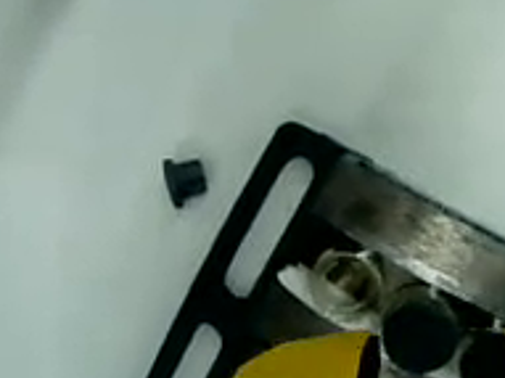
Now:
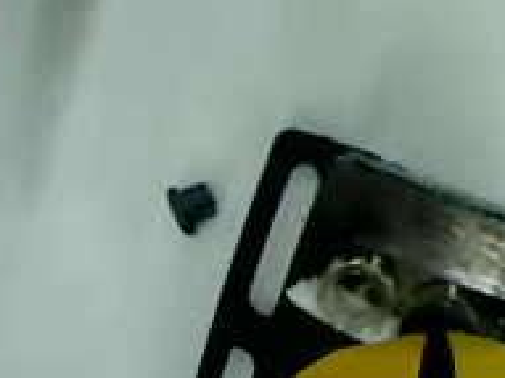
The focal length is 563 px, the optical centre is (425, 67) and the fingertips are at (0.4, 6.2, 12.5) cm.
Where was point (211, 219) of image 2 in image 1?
[200, 196]
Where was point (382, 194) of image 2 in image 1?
[379, 195]
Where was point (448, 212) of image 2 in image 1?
[439, 220]
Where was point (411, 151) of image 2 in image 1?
[402, 158]
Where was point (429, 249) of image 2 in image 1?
[418, 252]
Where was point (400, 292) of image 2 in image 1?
[386, 288]
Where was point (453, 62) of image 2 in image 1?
[447, 74]
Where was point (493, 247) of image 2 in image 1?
[477, 258]
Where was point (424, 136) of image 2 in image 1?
[416, 144]
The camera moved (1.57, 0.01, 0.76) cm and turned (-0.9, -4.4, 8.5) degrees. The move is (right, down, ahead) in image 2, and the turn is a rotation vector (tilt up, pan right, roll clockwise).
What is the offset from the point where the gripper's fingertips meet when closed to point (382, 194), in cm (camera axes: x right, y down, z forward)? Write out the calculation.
Same point in image 1: (379, 195)
Lens distortion: small
Without the rotation = (379, 195) rotated by (0.9, 4.4, -8.5) degrees = (441, 188)
Parallax in x = 441 - 382 = 59 px
Pixels from centre = 441 - 425 = 16 px
Depth = (focal length × move right - pixels from centre × move ahead) / parallax = (563 × 1.57 - 16 × 0.76) / 59 = (883.91 - 12.16) / 59 = 871.75 / 59 = 14.8 cm
Right of the camera = (x - centre x) × depth / focal length = (382 - 425) × 14.8 / 563 = -1.1 cm
Down from the camera = (y - centre y) × depth / focal length = (194 - 67) × 14.8 / 563 = 3.3 cm
Offset = (right, down, depth) - fingertips = (-1.1, 3.3, 14.8) - (0.4, 6.2, 12.5) = (-1.5, -2.9, 2.3) cm
Would closing now pinch that exact spot? no
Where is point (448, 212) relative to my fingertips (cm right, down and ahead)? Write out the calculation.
Same point in image 1: (439, 220)
Lens distortion: small
Without the rotation = (439, 220) rotated by (0.9, 4.4, -8.5) degrees = (504, 205)
Parallax in x = 504 - 448 = 56 px
Pixels from centre = 504 - 425 = 79 px
Depth = (focal length × move right - pixels from centre × move ahead) / parallax = (563 × 1.57 - 79 × 0.76) / 56 = (883.91 - 60.04) / 56 = 823.87 / 56 = 14.7 cm
Right of the camera = (x - centre x) × depth / focal length = (448 - 425) × 14.7 / 563 = 0.6 cm
Down from the camera = (y - centre y) × depth / focal length = (212 - 67) × 14.7 / 563 = 3.8 cm
Offset = (right, down, depth) - fingertips = (0.6, 3.8, 14.7) - (0.4, 6.2, 12.5) = (0.2, -2.4, 2.2) cm
Would closing now pinch that exact spot? no
